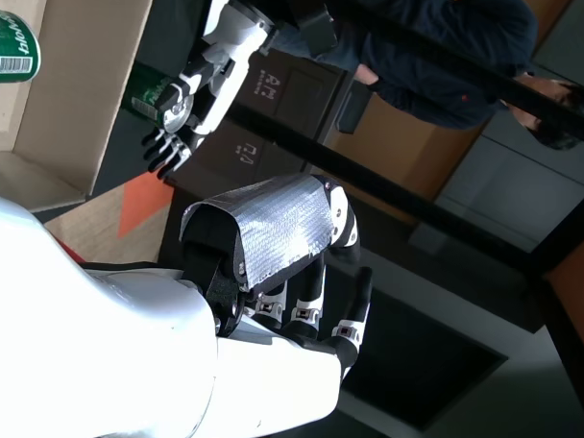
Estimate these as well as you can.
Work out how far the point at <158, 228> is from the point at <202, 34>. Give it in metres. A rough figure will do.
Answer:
2.7
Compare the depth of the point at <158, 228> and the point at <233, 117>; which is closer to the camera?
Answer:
point at <233, 117>
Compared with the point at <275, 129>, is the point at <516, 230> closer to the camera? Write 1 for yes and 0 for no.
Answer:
0
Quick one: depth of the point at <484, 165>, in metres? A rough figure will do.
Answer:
2.0
